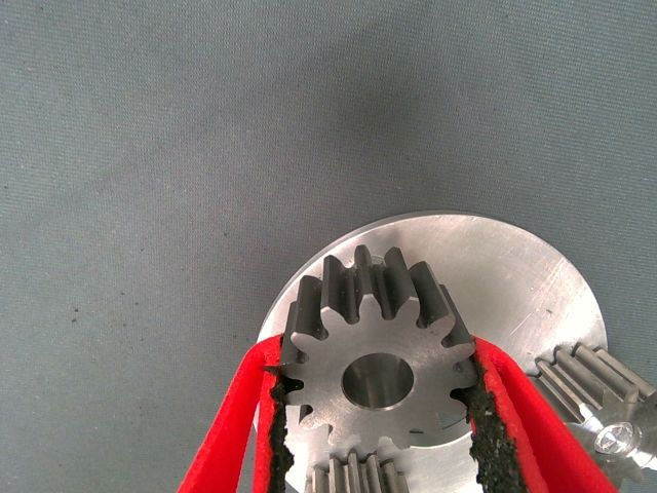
The estimated width of the gear at x=380, y=346 is 4 cm.
Measured from the camera, the gear at x=380, y=346 is 8 cm away.
The depth at the round silver plate is 14 cm.
